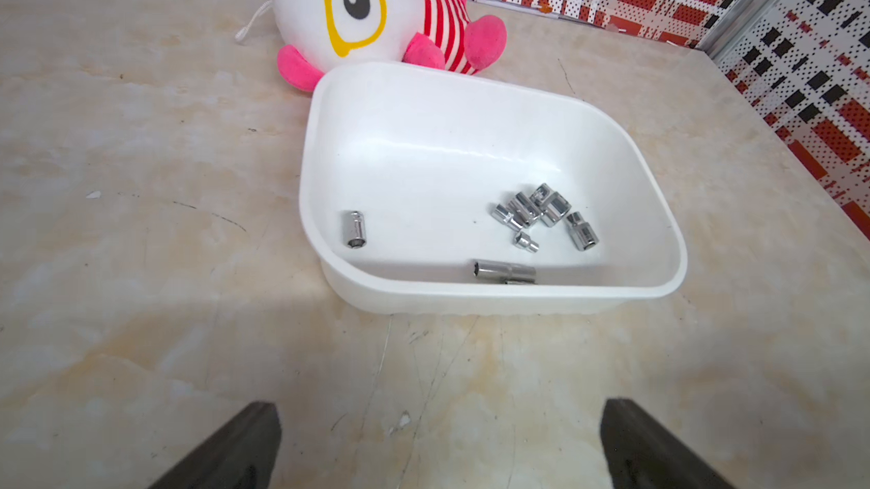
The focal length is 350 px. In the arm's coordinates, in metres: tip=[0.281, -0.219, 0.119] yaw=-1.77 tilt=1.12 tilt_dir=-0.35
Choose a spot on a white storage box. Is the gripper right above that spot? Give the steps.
White storage box: pixel (424, 143)
Spot straight below the gripper: (378, 454)
Error right in the image ≈ 0.017 m
Error up in the image ≈ 0.208 m
Image right, in the arm's axes = (cos(yaw), sin(yaw)) = (cos(-1.77), sin(-1.77)) = (-0.198, -0.980)
Image up, in the arm's axes = (-sin(yaw), cos(yaw)) = (0.980, -0.198)
Move = error right × image right + error up × image up = 0.017 × (-0.198, -0.980) + 0.208 × (0.980, -0.198) = (0.200, -0.058) m
Goal = tip + move = (0.281, -0.219) + (0.200, -0.058) = (0.481, -0.277) m
Length of the move = √(0.200² + (-0.058)²) = 0.208 m
Lined up (within 0.02 m)? 0.208 ≥ 0.02, so no
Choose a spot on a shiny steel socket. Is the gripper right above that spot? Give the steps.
Shiny steel socket: pixel (583, 236)
Spot straight below the gripper: (378, 454)
Error right in the image ≈ 0.151 m
Error up in the image ≈ 0.142 m
Image right, in the arm's axes = (cos(yaw), sin(yaw)) = (cos(-1.77), sin(-1.77)) = (-0.198, -0.980)
Image up, in the arm's axes = (-sin(yaw), cos(yaw)) = (0.980, -0.198)
Move = error right × image right + error up × image up = 0.151 × (-0.198, -0.980) + 0.142 × (0.980, -0.198) = (0.109, -0.176) m
Goal = tip + move = (0.281, -0.219) + (0.109, -0.176) = (0.390, -0.395) m
Length of the move = √(0.109² + (-0.176)²) = 0.207 m
Lined up (within 0.02 m)? 0.207 ≥ 0.02, so no
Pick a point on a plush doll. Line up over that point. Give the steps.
Plush doll: pixel (356, 12)
Spot straight below the gripper: (378, 454)
Error right in the image ≈ -0.053 m
Error up in the image ≈ 0.260 m
Image right, in the arm's axes = (cos(yaw), sin(yaw)) = (cos(-1.77), sin(-1.77)) = (-0.198, -0.980)
Image up, in the arm's axes = (-sin(yaw), cos(yaw)) = (0.980, -0.198)
Move = error right × image right + error up × image up = -0.053 × (-0.198, -0.980) + 0.260 × (0.980, -0.198) = (0.265, 0.000) m
Goal = tip + move = (0.281, -0.219) + (0.265, 0.000) = (0.546, -0.219) m
Length of the move = √(0.265² + 0.000²) = 0.265 m
Lined up already (within 0.02 m)? 0.265 ≥ 0.02, so no
